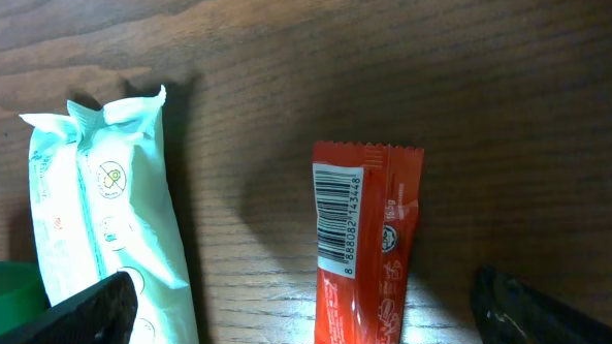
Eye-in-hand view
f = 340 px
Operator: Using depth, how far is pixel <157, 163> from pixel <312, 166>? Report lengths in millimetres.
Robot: 57 mm.
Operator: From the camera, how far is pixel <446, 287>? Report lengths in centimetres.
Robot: 10.1 cm.
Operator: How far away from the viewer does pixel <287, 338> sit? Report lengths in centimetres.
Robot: 12.2 cm.
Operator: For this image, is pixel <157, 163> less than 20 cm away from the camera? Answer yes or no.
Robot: Yes.
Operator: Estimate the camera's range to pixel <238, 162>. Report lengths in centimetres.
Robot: 12.8 cm.
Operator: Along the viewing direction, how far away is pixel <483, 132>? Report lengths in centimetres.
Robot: 9.6 cm.
